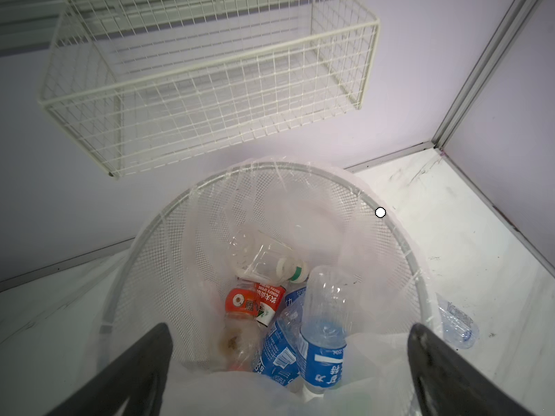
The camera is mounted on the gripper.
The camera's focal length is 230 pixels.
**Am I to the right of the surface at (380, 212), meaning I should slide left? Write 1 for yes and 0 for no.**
0

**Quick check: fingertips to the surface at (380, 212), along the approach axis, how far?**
Approximately 0.141 m.

